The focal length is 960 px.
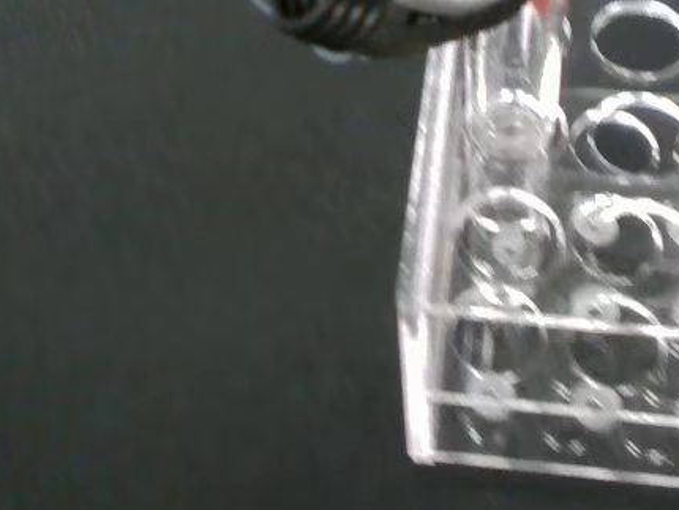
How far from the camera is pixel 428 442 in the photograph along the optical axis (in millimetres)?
224

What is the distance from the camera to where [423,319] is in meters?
0.201

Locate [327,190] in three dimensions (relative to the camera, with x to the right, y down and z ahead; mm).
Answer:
(-3, -18, 263)

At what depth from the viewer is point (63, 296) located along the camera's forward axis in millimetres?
252

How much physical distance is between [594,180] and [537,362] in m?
0.056

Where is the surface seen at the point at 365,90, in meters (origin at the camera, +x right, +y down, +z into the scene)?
(0.008, -0.048, 0.280)

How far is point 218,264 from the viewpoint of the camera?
0.254 metres

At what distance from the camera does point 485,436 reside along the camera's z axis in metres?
0.223

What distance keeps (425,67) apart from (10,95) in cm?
12.1

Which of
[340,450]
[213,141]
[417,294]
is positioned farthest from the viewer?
[213,141]

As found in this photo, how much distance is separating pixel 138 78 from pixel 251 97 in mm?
35

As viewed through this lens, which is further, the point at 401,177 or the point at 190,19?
the point at 190,19

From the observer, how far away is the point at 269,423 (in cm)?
23.0

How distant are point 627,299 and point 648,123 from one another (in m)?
0.057

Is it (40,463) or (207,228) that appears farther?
(207,228)

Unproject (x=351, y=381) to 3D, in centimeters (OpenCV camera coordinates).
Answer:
(0.3, 3.1, 23.4)

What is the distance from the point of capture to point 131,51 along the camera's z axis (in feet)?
0.966

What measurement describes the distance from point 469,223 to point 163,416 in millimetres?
89

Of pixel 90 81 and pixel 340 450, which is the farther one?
pixel 90 81

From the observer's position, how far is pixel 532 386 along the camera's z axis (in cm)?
22.8

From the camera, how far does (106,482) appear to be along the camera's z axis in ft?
0.742

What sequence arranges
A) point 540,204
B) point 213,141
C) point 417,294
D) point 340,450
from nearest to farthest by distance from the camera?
point 417,294 → point 340,450 → point 540,204 → point 213,141

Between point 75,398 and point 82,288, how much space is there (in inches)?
1.19
